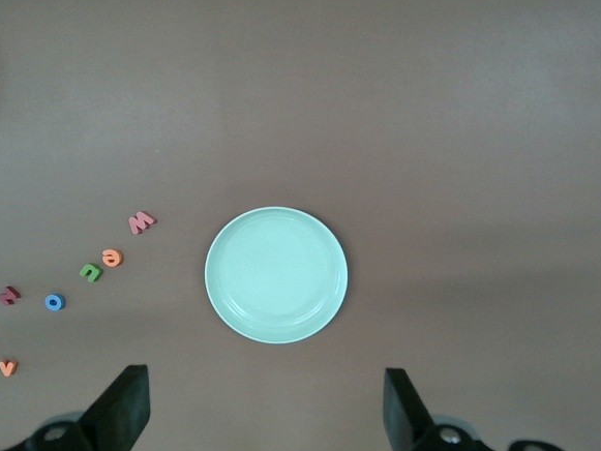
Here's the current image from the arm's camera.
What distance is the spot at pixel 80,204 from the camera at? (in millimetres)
Maybe 566 mm.

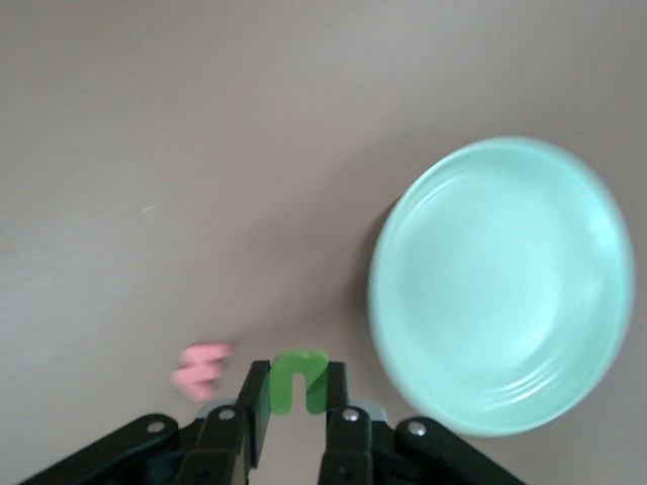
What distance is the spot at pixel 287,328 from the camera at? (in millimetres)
Maybe 256 mm.

